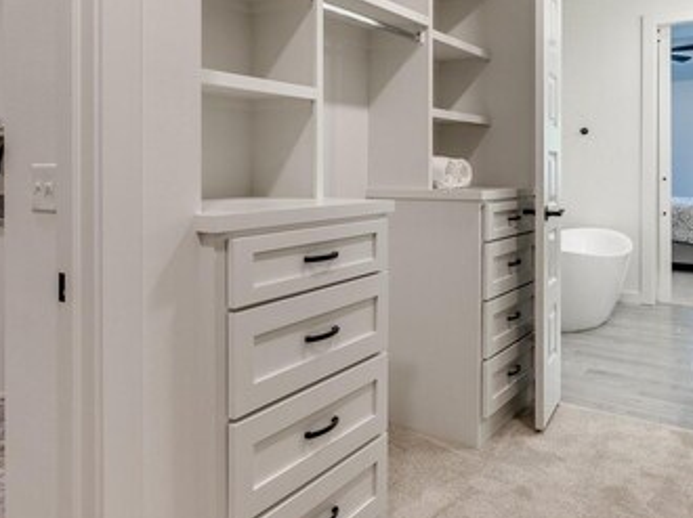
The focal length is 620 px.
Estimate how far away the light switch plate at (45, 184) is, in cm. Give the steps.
Edge pixels: (44, 162), (44, 212)
Real size ~ 11.4 cm
Apparent size = 212 - 162 = 50 px
Depth = focal length * real size / apparent size = 620 * 11.4 / 50 = 141.4 cm
